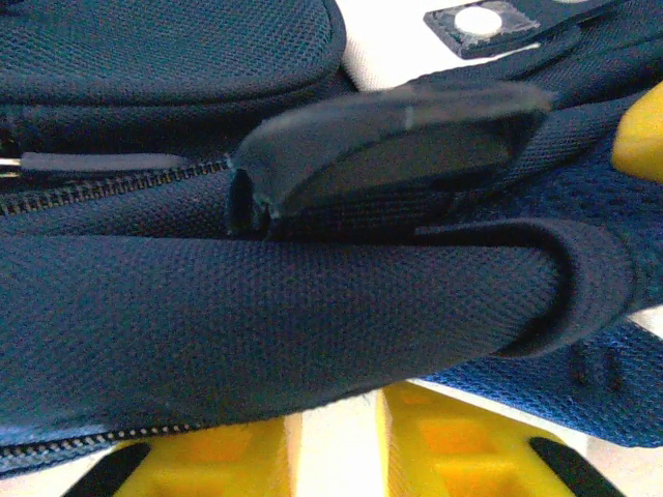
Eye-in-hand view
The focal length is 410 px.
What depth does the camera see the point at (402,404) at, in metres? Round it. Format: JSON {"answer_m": 0.08}
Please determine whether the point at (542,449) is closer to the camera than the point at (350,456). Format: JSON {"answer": true}
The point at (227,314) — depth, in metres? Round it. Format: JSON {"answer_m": 0.05}
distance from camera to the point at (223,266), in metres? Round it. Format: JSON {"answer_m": 0.05}
